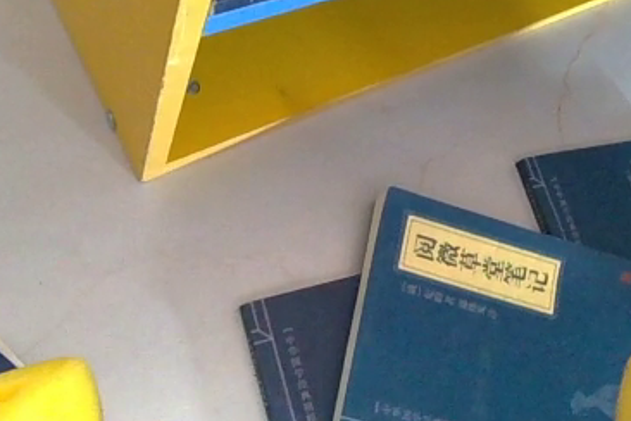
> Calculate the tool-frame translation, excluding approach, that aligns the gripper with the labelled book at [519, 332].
To line the gripper up with the labelled book at [519, 332] in its own frame, it should move 8.8 cm right and 17.4 cm down.
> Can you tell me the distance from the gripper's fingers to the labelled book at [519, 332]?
The labelled book at [519, 332] is located 28.6 cm from the end effector's fingertips.
